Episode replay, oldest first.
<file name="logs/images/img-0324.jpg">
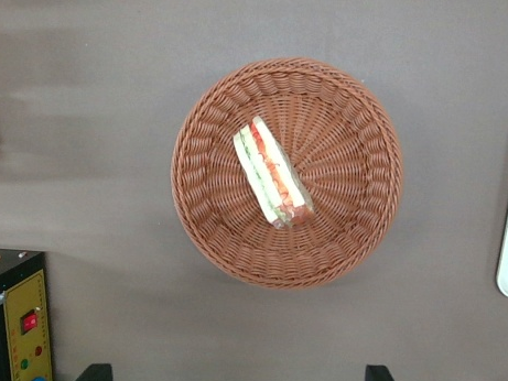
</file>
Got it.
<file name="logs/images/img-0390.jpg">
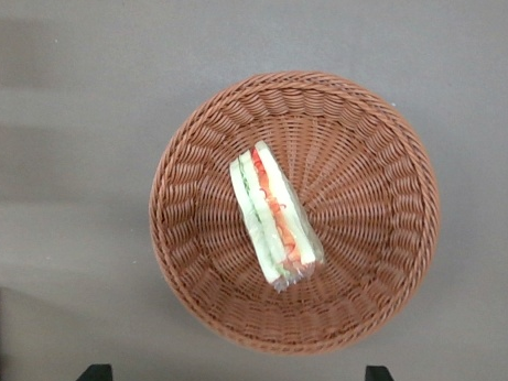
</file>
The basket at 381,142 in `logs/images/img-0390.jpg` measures 29.2 centimeters across.
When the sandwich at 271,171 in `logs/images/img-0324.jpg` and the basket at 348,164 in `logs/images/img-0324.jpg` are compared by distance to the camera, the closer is the sandwich.
